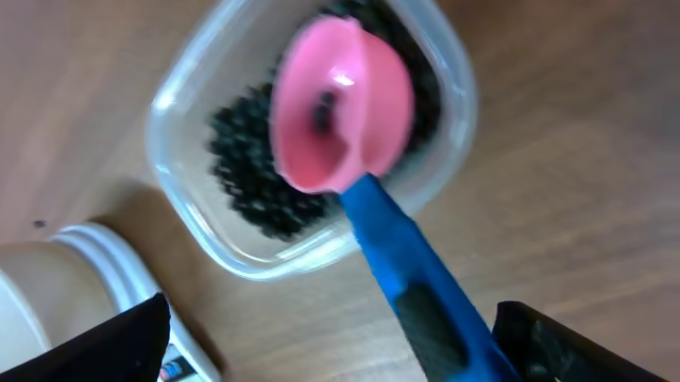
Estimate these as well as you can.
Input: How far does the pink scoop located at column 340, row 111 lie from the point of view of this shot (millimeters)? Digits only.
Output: 161
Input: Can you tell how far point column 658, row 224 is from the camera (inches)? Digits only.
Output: 6.4
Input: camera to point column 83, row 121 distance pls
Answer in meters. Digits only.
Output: 0.331
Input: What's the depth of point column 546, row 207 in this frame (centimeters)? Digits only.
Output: 18.2
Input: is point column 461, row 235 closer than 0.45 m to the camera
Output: Yes.
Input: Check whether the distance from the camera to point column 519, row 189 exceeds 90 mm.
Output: Yes.
